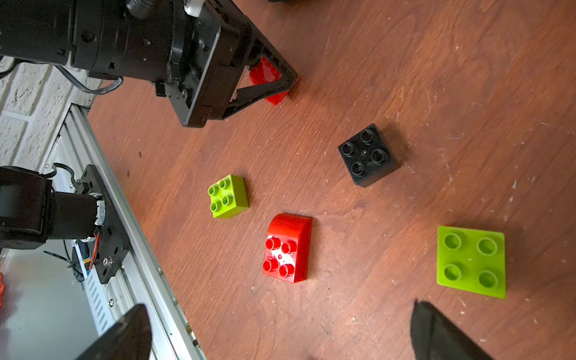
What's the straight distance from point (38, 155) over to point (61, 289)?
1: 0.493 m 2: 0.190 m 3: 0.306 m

3

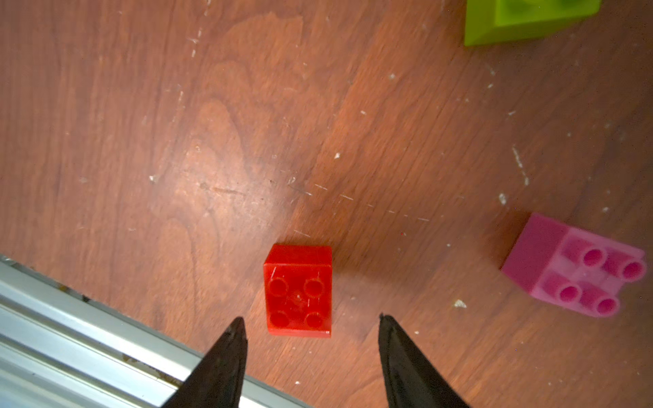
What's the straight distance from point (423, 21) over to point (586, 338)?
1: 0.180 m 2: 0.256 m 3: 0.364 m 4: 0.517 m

1

